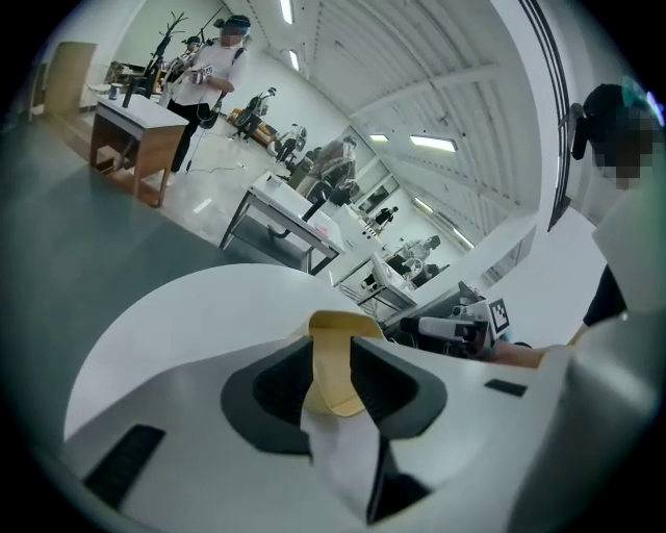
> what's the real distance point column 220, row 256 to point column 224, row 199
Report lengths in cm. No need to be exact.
About 118 centimeters.
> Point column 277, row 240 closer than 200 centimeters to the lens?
Yep.
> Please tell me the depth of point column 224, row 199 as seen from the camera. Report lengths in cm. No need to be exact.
About 157 centimeters.
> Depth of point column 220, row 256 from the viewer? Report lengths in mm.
About 847 millimeters.
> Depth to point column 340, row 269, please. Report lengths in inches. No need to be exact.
About 106 inches.
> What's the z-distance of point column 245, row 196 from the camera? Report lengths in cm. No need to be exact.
About 72 centimeters.
